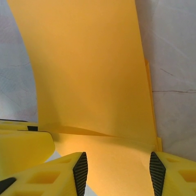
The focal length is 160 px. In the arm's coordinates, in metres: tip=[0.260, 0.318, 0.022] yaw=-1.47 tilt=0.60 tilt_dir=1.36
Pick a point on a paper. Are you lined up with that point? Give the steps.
Paper: pixel (89, 74)
Going straight down, the gripper lands at: (126, 152)
Error right in the image ≈ -0.026 m
Error up in the image ≈ 0.047 m
Image right, in the arm's axes = (cos(yaw), sin(yaw)) = (cos(-1.47), sin(-1.47)) = (0.101, -0.995)
Image up, in the arm's axes = (-sin(yaw), cos(yaw)) = (0.995, 0.101)
Move = error right * image right + error up * image up = -0.026 * (0.101, -0.995) + 0.047 * (0.995, 0.101) = (0.044, 0.031) m
New position = tip + move = (0.260, 0.318) + (0.044, 0.031) = (0.304, 0.349) m
Length of the move = sqrt(0.044^2 + 0.031^2) = 0.054 m
Lined up (within 0.02 m)? 0.054 >= 0.02, so no
